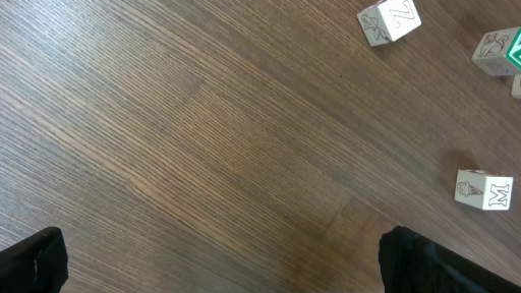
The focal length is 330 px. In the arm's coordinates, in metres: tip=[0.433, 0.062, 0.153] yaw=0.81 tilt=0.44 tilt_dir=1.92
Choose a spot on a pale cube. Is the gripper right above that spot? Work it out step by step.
Pale cube: pixel (484, 188)
Spot straight below the gripper: (183, 157)
Error right in the picture: about 0.257 m
Error up in the picture: about -0.028 m
Picture right, in the arm's axes = (cos(yaw), sin(yaw)) = (cos(0.81), sin(0.81)) = (0.689, 0.724)
Picture up, in the arm's axes = (-sin(yaw), cos(yaw)) = (-0.724, 0.689)
Move = error right * picture right + error up * picture up = 0.257 * (0.689, 0.724) + (-0.028) * (-0.724, 0.689) = (0.197, 0.167) m
Goal = tip + move = (0.433, 0.062) + (0.197, 0.167) = (0.630, 0.229) m
Length of the move = sqrt(0.197^2 + 0.167^2) = 0.258 m
Lined up (within 0.02 m)? 0.258 >= 0.02, so no
